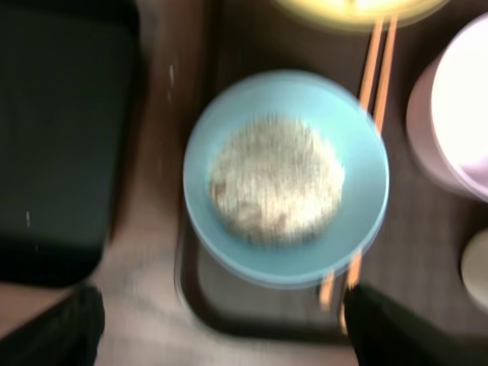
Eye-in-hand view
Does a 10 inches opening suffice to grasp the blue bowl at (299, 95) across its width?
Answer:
yes
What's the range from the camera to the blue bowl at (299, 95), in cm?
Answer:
23.2
